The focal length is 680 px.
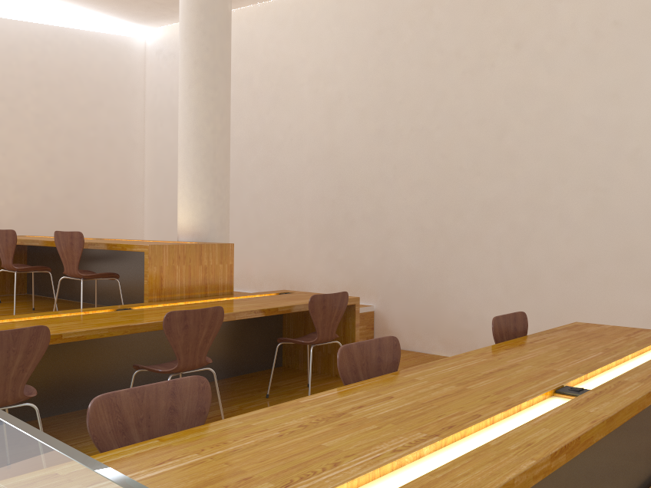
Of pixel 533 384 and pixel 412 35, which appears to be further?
pixel 412 35

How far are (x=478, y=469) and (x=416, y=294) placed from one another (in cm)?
468

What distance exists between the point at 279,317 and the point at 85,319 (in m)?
1.97

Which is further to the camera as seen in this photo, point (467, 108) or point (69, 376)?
point (467, 108)

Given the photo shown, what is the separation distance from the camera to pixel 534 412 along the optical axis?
2013mm

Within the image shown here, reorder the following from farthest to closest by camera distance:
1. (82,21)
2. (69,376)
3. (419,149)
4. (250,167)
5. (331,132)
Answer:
(82,21)
(250,167)
(331,132)
(419,149)
(69,376)

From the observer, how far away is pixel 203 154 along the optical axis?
5428 millimetres

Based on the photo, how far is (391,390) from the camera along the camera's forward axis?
217cm

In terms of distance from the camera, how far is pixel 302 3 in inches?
274

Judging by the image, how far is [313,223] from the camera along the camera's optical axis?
6.91 m

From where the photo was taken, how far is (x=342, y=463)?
1.49m

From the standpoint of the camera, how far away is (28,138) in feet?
24.8

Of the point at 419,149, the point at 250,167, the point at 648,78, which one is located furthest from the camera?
the point at 250,167

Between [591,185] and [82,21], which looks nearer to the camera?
[591,185]

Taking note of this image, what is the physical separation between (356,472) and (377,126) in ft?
17.1

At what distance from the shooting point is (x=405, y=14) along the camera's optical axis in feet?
20.2

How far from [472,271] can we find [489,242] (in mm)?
287

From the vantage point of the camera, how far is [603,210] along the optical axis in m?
5.08

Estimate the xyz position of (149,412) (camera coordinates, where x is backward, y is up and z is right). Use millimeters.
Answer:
(-1808, -447, -468)

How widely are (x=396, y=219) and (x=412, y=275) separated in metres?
0.53

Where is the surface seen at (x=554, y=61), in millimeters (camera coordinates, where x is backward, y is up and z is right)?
(-5295, 1425, 1782)

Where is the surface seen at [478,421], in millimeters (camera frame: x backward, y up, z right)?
(-1834, -475, 409)

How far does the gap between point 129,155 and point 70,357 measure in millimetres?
4982
